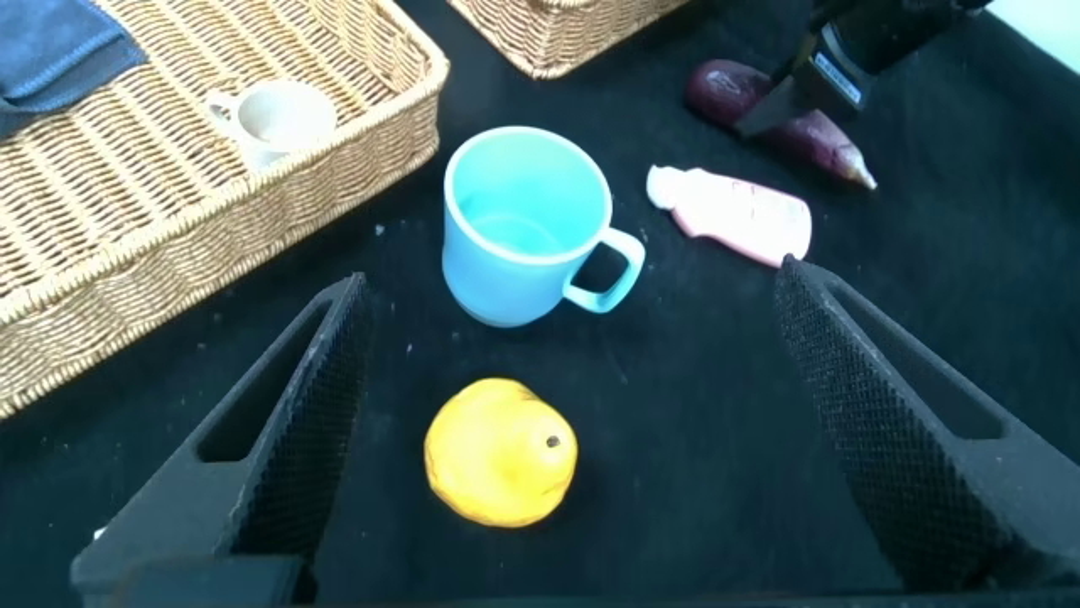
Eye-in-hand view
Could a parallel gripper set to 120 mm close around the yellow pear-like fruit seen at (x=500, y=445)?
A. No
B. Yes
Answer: B
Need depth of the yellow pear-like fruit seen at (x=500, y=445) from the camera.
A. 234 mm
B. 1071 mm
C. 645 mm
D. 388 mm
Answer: A
